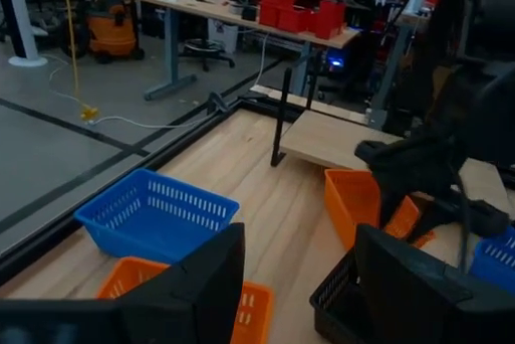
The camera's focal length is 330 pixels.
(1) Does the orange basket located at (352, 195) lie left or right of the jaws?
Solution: Right, I think.
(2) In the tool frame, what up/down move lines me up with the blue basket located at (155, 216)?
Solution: It's 13.7 cm down.
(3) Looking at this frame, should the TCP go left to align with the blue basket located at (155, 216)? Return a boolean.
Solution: True
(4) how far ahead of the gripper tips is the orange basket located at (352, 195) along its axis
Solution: The orange basket located at (352, 195): 38.5 cm.
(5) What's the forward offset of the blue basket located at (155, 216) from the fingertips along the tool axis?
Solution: About 30.3 cm.
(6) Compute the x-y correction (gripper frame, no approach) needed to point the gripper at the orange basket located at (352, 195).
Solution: Shift 11.0 cm right and 13.9 cm down.
